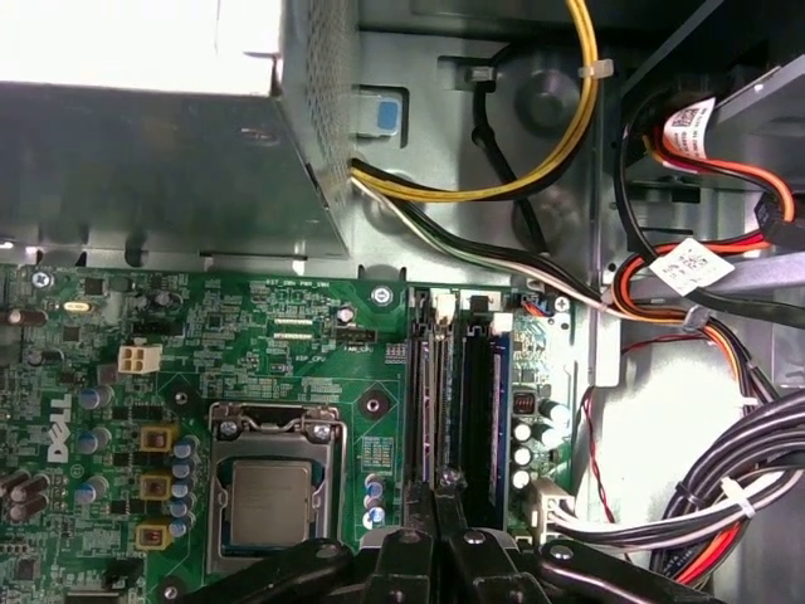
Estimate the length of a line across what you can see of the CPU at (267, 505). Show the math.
Real span ≈ 3.1 cm
Endpoints: (229, 505), (311, 505)
Span in pixels = 311 - 229 = 82 px
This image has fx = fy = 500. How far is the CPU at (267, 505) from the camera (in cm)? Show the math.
Depth = focal length · real span / span in pixels = 500 · 3.1 / 82 = 18.9 cm
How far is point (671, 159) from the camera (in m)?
0.155
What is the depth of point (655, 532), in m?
0.153
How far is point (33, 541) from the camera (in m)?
0.190
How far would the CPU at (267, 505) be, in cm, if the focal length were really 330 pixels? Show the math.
Depth = focal length · real span / span in pixels = 330 · 3.1 / 82 = 12.5 cm
